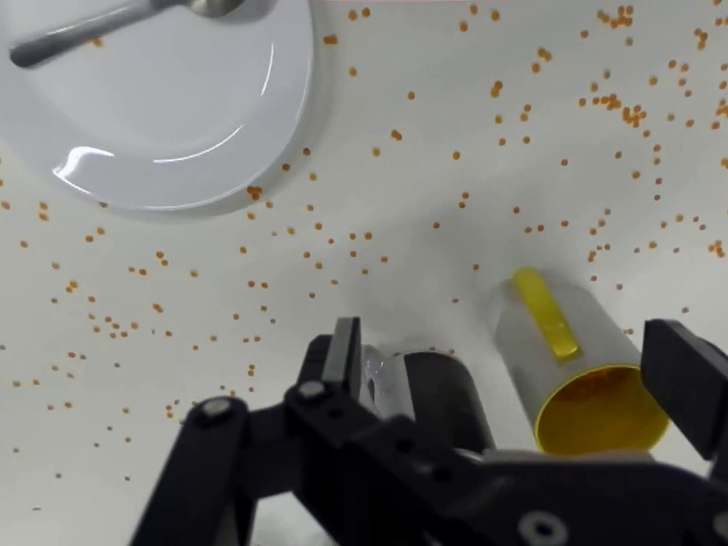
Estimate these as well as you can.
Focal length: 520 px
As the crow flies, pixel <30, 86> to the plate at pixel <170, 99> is three inches.
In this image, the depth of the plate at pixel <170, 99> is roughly twelve inches.
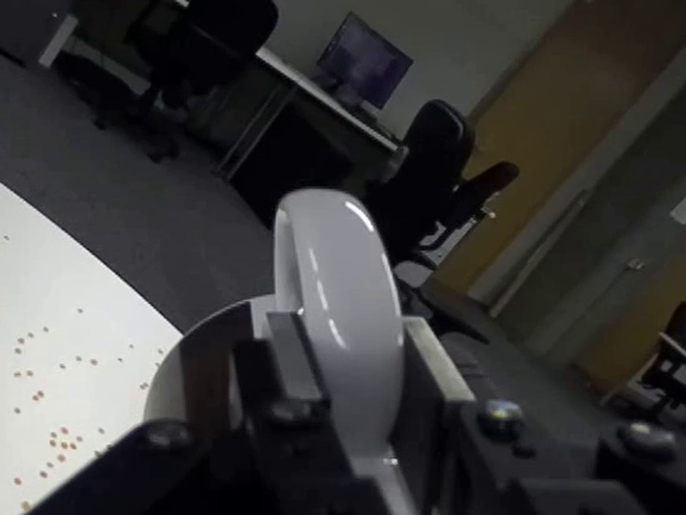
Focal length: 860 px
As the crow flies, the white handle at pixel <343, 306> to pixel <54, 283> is twenty inches.
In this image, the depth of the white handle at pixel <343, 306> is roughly six inches.
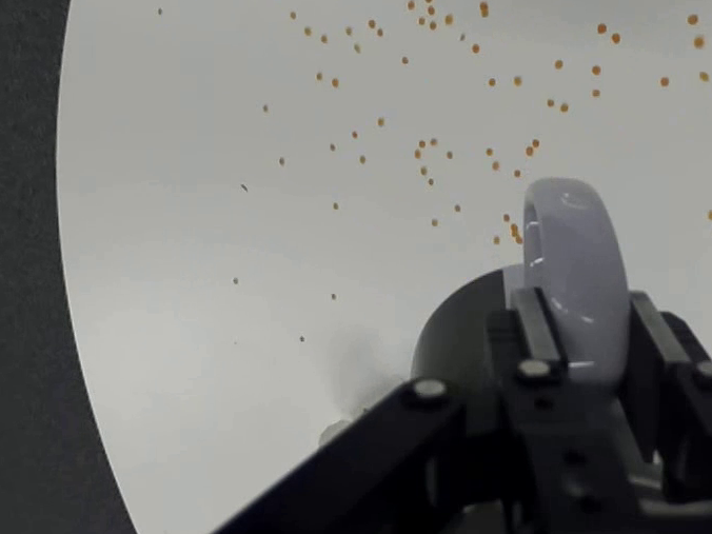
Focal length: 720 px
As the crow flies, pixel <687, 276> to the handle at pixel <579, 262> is nine inches.
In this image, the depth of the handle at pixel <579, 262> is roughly six inches.
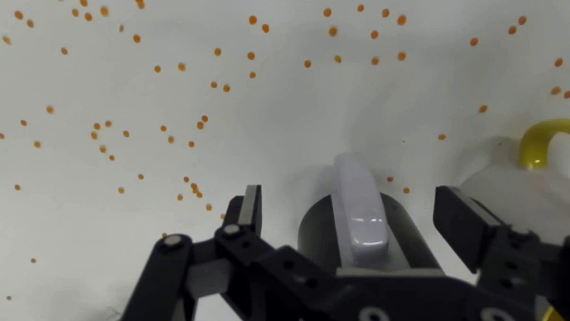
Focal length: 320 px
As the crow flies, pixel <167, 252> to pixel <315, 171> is five inches.
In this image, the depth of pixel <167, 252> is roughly four inches.
